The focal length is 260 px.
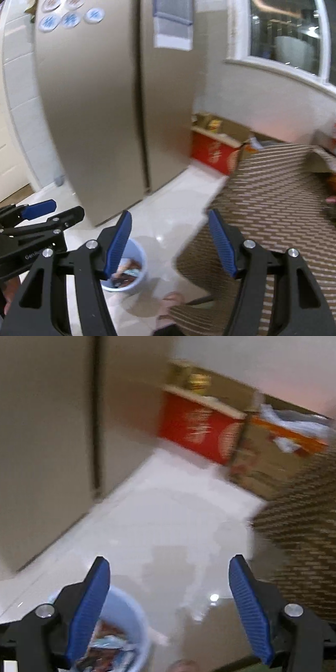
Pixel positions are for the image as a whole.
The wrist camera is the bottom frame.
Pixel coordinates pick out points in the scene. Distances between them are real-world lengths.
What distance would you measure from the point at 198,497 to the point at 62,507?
60.1cm

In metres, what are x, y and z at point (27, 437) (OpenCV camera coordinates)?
(-0.344, -0.161, 0.551)

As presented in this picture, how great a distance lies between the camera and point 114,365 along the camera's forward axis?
68.4 cm

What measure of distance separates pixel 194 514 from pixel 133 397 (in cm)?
53.6

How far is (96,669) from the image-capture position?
1.913 ft

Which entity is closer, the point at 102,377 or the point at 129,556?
the point at 102,377

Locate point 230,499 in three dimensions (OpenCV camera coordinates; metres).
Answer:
(0.290, -0.023, 1.189)

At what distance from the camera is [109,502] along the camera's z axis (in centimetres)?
105.2

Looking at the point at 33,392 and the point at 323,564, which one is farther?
the point at 33,392

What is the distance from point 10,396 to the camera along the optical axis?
0.445 m

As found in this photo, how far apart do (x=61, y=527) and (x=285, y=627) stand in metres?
0.901

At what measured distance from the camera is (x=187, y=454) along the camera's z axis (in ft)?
4.516

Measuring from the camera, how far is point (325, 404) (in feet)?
3.436

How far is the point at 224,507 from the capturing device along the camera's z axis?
114.9 cm

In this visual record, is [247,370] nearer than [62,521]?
No

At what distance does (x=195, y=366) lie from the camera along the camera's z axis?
124.9cm

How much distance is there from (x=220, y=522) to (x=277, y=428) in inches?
18.97

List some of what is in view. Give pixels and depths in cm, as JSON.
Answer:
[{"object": "blue bin", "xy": [126, 613], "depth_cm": 57.0}]
